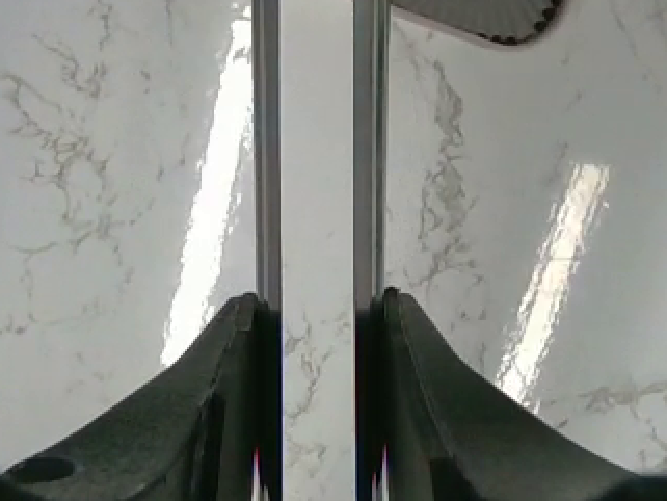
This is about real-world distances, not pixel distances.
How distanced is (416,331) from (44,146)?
251 mm

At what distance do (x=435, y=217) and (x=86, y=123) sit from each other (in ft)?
0.48

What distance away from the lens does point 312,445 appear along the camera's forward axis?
14.66 inches

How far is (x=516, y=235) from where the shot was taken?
336 mm

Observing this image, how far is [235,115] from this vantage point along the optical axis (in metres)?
0.32

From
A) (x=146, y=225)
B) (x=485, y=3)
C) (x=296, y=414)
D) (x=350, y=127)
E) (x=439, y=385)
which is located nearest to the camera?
(x=439, y=385)

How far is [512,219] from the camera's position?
0.33 meters

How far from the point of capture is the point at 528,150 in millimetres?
323

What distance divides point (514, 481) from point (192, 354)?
0.06 m

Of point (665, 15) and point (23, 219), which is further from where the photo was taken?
point (23, 219)

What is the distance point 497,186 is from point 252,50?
111 millimetres

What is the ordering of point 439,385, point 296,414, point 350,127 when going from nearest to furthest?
point 439,385
point 350,127
point 296,414

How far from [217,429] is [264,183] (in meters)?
0.25

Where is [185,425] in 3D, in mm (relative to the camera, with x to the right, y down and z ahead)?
(-16, 18, 88)

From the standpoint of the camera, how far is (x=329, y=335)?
1.160ft

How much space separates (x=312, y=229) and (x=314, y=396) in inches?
3.04

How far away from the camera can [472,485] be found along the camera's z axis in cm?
6.5

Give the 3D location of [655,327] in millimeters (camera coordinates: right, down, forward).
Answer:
(136, 32, 347)

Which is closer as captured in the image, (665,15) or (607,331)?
(665,15)

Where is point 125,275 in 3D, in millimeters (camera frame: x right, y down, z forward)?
(-88, 10, 348)

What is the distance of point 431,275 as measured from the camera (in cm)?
34.3

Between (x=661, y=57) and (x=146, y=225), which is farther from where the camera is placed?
(x=146, y=225)

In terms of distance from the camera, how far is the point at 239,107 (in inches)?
12.66
